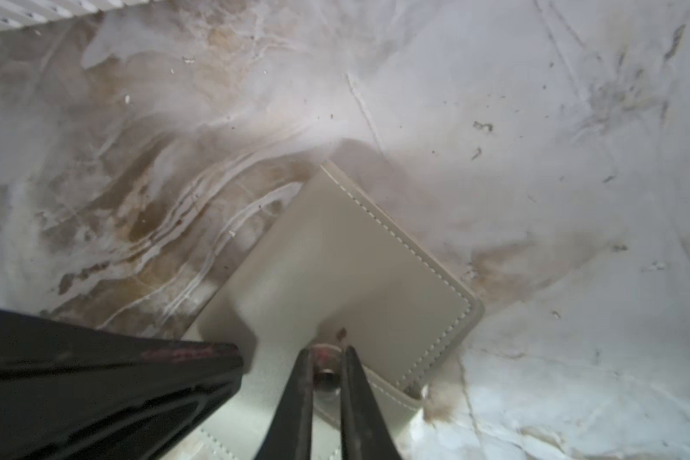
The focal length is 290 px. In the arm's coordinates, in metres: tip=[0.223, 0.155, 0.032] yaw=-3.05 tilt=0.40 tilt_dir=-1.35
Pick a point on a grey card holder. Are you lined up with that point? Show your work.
Grey card holder: at (335, 281)
Going straight down, the gripper lands at: (330, 365)
Offset right in the picture ≈ 0.001 m
Offset up in the picture ≈ 0.024 m
Picture right, in the arm's axes = (cos(yaw), sin(yaw)) = (cos(-3.05), sin(-3.05)) = (-0.996, -0.091)
Picture up, in the arm's axes = (-sin(yaw), cos(yaw)) = (0.091, -0.996)
Move = offset right * picture right + offset up * picture up = 0.001 * (-0.996, -0.091) + 0.024 * (0.091, -0.996) = (0.001, -0.024) m
New position = tip + move = (0.223, 0.155) + (0.001, -0.024) = (0.224, 0.131) m
Distance to move = sqrt(0.001^2 + (-0.024)^2) = 0.024 m
Lined up (within 0.02 m)? 0.024 >= 0.02, so no
